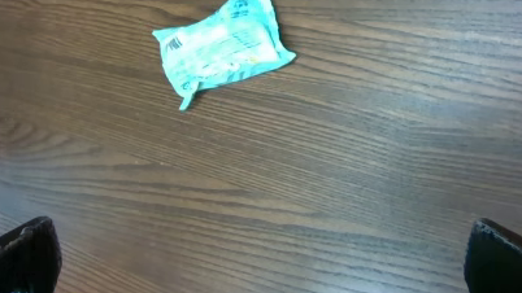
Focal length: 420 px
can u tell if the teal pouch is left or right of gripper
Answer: Left.
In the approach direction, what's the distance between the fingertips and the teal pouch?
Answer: 11 in.
